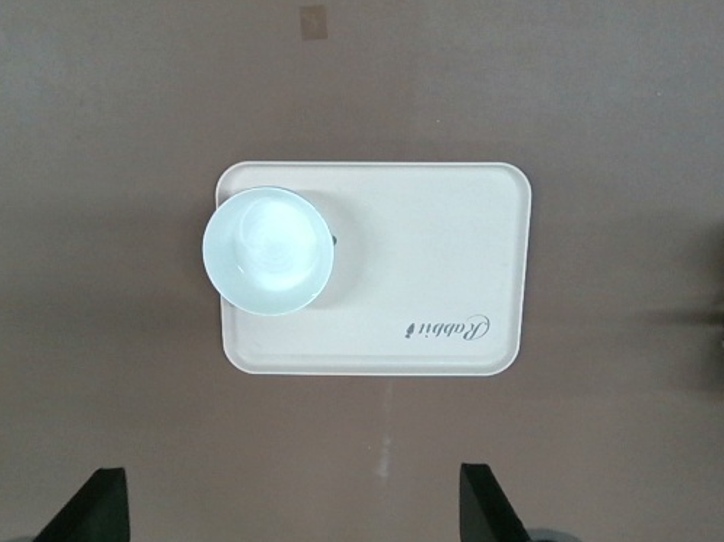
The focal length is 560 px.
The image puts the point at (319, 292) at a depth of 52 centimetres.
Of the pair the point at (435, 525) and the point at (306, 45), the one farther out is the point at (435, 525).
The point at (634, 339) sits 60 centimetres from the camera.
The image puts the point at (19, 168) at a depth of 53 centimetres.
